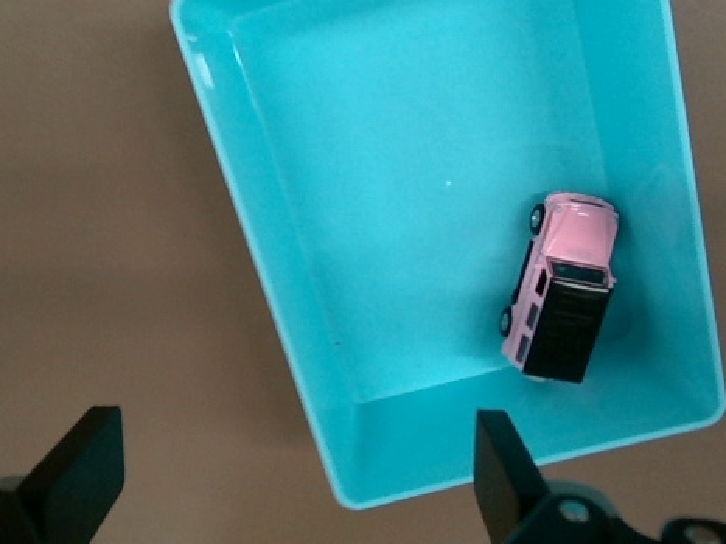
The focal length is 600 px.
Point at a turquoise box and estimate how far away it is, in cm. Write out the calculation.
Pixel: (265, 232)
Opposite edges: (253, 262), (688, 131)
Apparent span = √((688 - 253)² + (262 - 131)²) = 454 px
Physical span ≈ 24.1 cm
Distance from the camera = focal length × physical span / apparent span = 600 × 24.1 / 454 = 31.9 cm
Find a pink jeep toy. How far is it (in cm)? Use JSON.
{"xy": [563, 286], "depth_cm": 38.2}
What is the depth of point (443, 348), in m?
0.452
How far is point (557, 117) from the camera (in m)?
0.410
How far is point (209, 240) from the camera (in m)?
0.435
